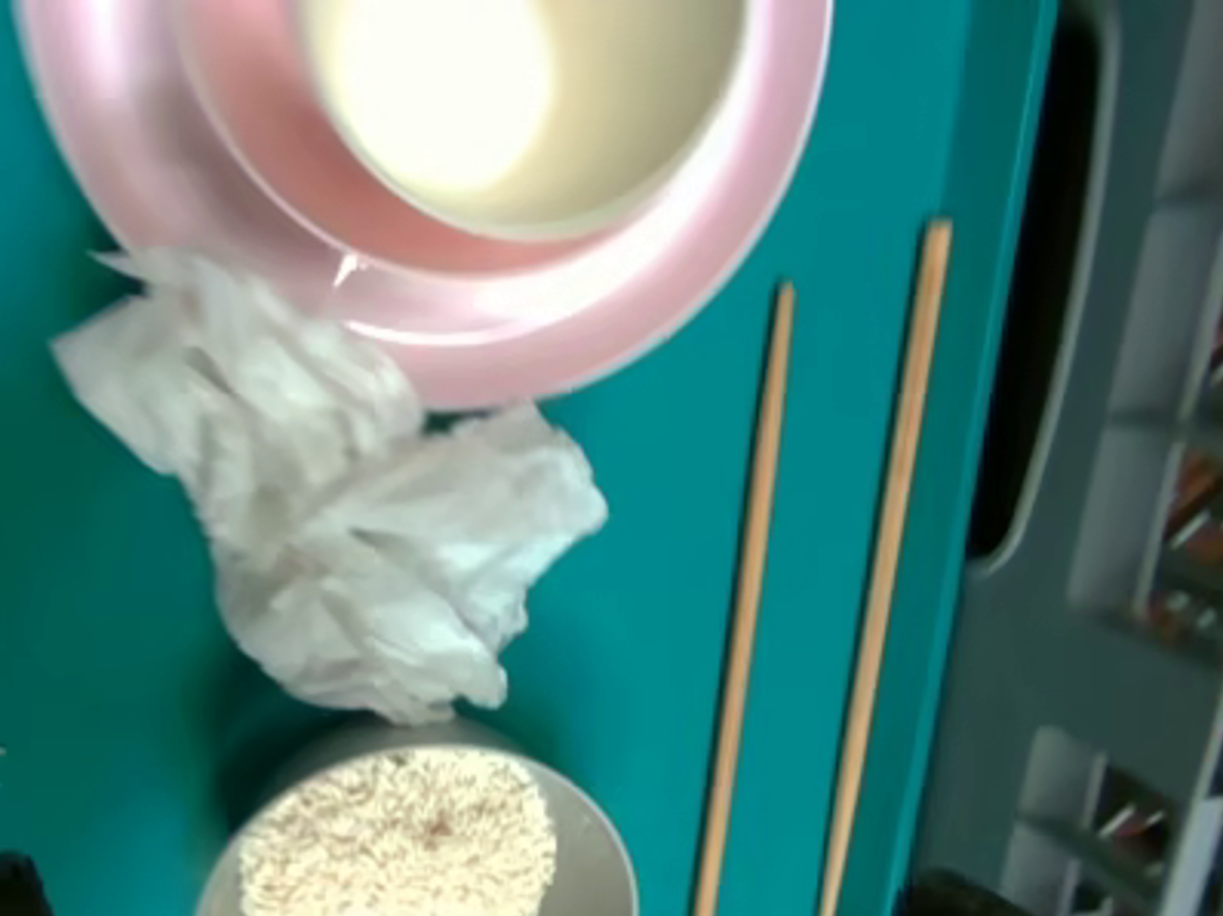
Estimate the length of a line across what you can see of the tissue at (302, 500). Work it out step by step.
True size ≈ 12.5 cm
Opposite edges: (73, 393), (524, 604)
Apparent size = √((524 - 73)² + (604 - 393)²) = 498 px
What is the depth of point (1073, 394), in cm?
26.9
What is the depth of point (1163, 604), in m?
0.25
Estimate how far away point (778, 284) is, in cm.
27.9
